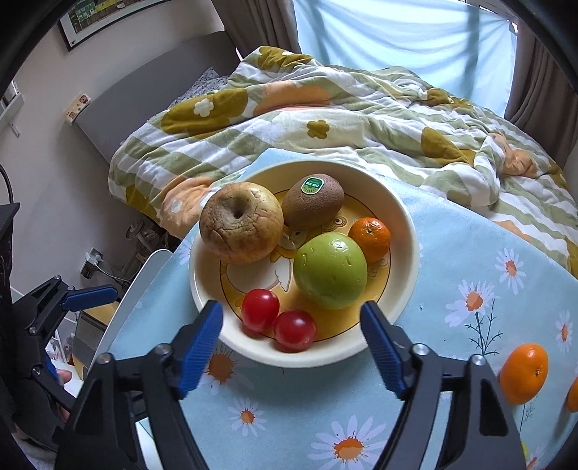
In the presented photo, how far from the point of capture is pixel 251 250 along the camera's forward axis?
0.554ft

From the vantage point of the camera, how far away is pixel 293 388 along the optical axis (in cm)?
15.3

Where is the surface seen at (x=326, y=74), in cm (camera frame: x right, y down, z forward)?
(12.5, -58.8, 57.9)

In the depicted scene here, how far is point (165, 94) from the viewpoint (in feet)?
2.716

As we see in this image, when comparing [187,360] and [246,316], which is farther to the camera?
[246,316]

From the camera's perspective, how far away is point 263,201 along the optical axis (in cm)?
17.2

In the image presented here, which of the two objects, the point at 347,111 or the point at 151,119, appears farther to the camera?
the point at 151,119

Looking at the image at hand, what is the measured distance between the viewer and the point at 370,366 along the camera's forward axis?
0.493 feet

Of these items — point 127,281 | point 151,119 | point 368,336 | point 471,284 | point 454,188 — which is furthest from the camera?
point 127,281

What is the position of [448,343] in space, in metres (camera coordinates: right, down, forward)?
(0.136, 0.082, 0.141)

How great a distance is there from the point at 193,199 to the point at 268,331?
528 millimetres

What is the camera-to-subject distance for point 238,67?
73.8 centimetres

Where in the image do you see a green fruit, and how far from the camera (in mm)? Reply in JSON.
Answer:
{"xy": [330, 270], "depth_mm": 140}

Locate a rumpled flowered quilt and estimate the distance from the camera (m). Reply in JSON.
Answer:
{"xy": [325, 119], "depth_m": 0.559}

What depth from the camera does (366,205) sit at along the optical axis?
0.696 ft

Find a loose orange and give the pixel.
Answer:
(523, 374)

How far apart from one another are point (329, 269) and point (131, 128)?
1176mm

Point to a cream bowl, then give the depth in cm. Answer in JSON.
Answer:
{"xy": [404, 224], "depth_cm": 16.8}

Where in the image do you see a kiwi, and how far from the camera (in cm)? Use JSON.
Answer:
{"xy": [313, 206], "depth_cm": 19.0}

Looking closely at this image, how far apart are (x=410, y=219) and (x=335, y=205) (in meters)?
0.068

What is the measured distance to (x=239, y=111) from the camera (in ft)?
2.147

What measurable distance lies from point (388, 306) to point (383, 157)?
461 millimetres

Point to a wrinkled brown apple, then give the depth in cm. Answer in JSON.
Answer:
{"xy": [241, 222], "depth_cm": 16.5}
